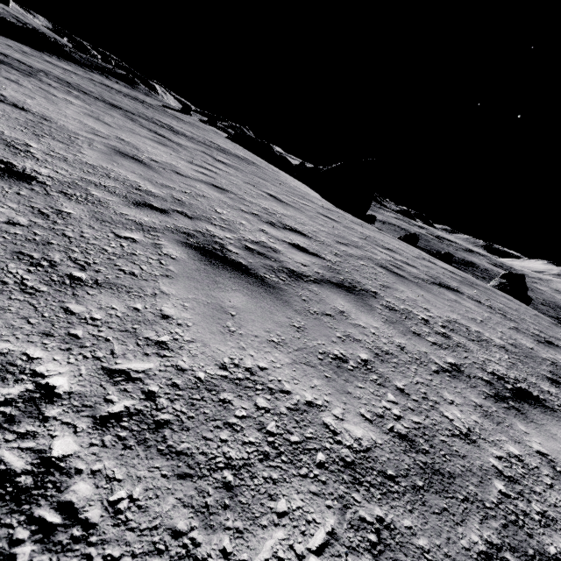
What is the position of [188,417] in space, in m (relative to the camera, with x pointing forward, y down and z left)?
(1.29, 0.63, 0.43)

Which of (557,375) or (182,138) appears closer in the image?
(557,375)

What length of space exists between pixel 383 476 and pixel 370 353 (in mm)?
1159

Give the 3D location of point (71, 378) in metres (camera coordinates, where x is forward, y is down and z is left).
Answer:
(1.24, 0.43, 0.92)

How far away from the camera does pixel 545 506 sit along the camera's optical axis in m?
1.72

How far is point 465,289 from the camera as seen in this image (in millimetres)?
7469

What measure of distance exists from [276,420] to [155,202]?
132 inches

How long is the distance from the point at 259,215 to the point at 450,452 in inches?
185

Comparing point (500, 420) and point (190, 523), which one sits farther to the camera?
point (500, 420)

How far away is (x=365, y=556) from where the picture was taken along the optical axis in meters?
1.09

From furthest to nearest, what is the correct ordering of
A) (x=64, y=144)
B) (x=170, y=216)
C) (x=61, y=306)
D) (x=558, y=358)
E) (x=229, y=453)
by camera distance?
(x=558, y=358) → (x=64, y=144) → (x=170, y=216) → (x=61, y=306) → (x=229, y=453)

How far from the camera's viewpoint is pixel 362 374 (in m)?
2.17

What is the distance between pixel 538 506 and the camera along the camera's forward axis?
5.57 feet

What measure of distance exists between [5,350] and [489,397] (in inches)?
142

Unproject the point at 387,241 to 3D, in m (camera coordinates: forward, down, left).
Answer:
(10.04, -1.40, -3.84)

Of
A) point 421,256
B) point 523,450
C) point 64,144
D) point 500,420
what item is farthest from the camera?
point 421,256

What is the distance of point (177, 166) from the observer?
22.0 feet

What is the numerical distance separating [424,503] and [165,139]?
11.8 m

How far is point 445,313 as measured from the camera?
4652 millimetres

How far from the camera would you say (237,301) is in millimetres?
2381

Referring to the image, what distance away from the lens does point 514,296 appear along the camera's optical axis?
16359mm

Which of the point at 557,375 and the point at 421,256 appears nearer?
the point at 557,375

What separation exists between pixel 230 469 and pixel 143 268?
164 centimetres
